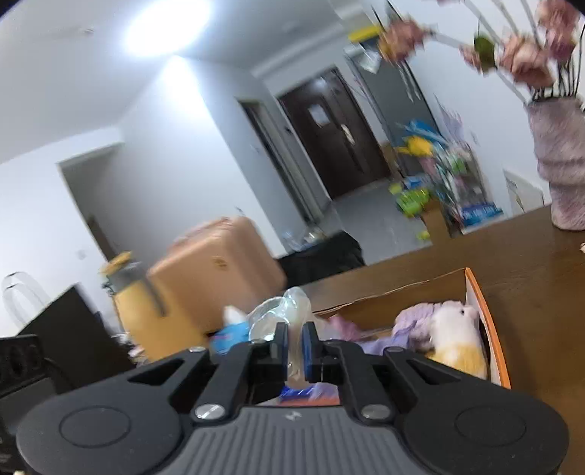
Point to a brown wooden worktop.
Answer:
[540, 277]

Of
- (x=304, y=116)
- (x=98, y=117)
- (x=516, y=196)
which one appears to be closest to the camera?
(x=516, y=196)

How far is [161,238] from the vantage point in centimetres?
351.8

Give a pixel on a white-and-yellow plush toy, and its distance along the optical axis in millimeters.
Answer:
(459, 338), 251 millimeters

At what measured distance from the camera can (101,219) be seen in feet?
12.357

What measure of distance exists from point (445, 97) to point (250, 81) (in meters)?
3.209

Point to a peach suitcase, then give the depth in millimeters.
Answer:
(214, 270), 604 millimeters

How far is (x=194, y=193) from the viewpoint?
121.61 inches

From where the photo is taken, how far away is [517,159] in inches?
36.28

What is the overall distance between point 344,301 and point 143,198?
3.546 metres

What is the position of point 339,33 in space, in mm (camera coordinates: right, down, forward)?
(711, -3249, 3544)

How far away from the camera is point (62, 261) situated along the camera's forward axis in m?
2.078

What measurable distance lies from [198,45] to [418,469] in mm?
3493

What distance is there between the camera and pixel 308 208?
4066 mm

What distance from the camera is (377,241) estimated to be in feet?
8.707

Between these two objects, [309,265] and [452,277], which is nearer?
[452,277]

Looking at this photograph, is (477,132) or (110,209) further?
(110,209)

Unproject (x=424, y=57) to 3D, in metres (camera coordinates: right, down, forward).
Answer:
(0.963, -1.372, 1.614)

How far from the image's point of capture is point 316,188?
184.22 inches

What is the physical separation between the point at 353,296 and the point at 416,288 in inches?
7.95
